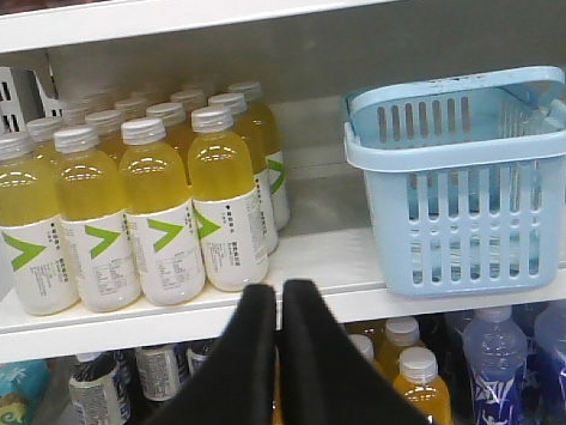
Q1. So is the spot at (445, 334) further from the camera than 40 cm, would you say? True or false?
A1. true

